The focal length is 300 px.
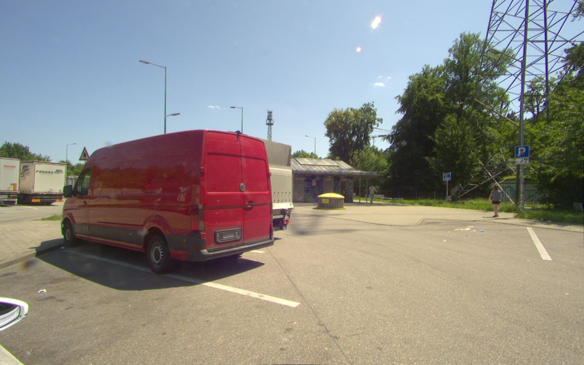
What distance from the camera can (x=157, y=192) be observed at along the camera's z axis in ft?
18.2

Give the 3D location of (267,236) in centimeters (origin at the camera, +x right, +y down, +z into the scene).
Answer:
(-51, 95, 606)

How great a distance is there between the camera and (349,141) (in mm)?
65521

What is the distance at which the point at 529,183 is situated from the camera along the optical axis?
1249 inches

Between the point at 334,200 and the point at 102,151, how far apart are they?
1563cm

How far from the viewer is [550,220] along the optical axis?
13874mm

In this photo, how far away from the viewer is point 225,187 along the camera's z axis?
5206mm

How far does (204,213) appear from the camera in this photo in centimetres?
488

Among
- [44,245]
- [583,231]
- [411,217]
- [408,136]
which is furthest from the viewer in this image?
[408,136]

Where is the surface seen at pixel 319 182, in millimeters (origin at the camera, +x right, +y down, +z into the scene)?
(2690, -513, 29718)

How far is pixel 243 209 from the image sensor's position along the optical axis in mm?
5524

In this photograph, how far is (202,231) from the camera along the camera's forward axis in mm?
4818

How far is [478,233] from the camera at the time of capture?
418 inches

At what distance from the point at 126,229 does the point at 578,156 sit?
59.7 feet

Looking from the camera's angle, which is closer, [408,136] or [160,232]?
[160,232]

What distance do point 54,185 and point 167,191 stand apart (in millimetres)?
30722

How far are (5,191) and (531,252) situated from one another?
1353 inches

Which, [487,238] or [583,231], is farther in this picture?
[583,231]

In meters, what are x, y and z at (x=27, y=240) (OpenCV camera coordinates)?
(-7.30, 1.39, 8.22)

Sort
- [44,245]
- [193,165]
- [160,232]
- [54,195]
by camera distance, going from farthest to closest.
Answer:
[54,195], [44,245], [160,232], [193,165]

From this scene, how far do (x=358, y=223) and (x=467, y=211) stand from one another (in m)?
11.6

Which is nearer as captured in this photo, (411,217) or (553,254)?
(553,254)

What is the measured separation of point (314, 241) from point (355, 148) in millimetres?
57421
